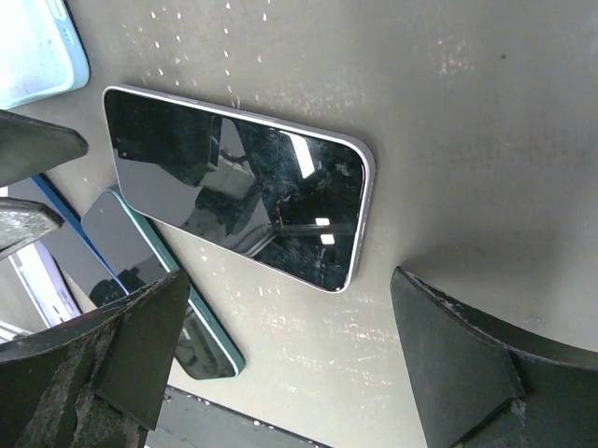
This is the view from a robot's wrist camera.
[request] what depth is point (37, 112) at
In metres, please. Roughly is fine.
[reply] Estimated at 0.25 m.
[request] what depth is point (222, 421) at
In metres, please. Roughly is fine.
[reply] Estimated at 0.29 m.
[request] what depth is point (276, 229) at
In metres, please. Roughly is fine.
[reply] Estimated at 0.16 m.
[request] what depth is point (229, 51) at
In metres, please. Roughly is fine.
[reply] Estimated at 0.15 m.
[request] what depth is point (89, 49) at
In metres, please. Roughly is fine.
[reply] Estimated at 0.19 m.
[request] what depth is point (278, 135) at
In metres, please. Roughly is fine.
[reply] Estimated at 0.14 m.
